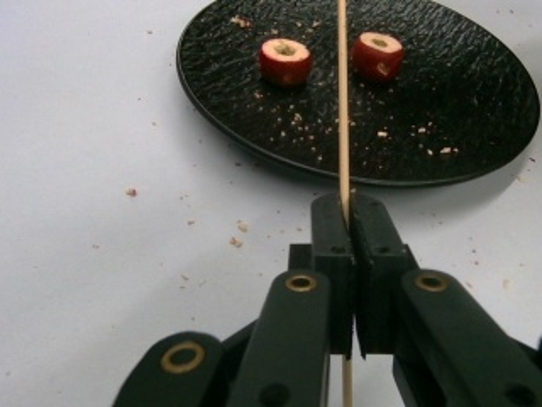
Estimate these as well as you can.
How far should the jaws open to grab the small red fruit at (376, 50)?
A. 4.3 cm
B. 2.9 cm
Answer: B.
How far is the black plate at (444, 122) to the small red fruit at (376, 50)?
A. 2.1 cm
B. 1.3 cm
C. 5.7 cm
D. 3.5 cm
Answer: C.
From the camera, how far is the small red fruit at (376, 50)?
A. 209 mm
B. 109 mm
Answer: A.
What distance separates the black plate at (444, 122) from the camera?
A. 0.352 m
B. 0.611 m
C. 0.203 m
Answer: C.
